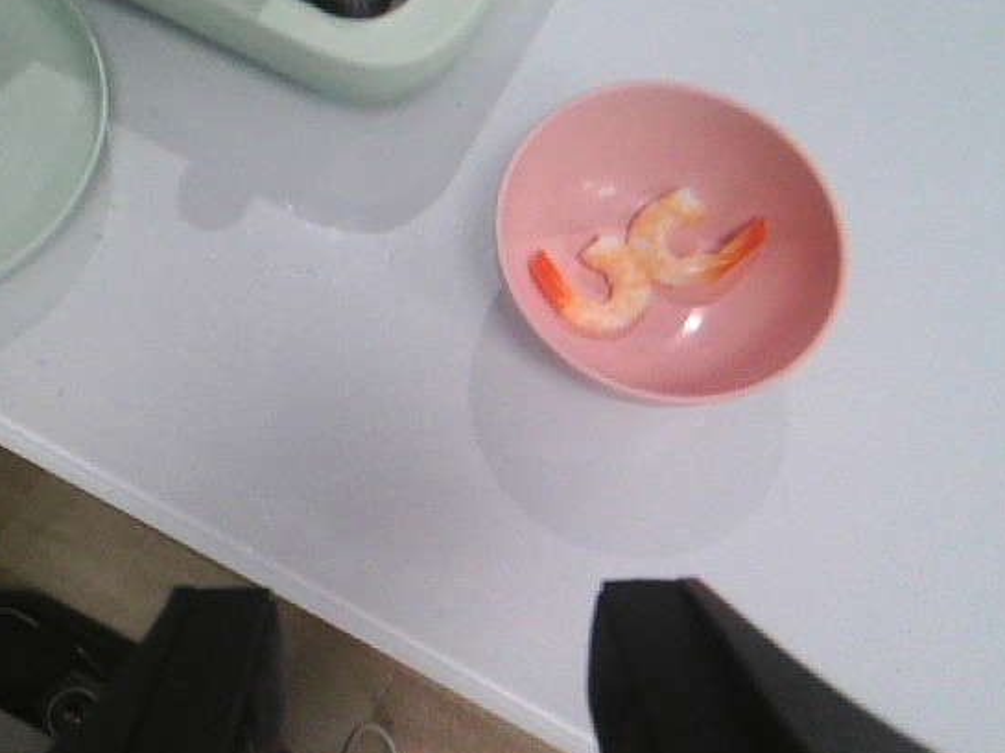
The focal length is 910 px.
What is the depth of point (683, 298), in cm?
38.5
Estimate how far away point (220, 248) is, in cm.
38.5
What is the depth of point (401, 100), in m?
0.413
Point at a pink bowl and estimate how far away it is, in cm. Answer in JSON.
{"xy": [622, 144], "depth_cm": 37.5}
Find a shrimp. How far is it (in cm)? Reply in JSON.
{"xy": [675, 209], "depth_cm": 38.4}
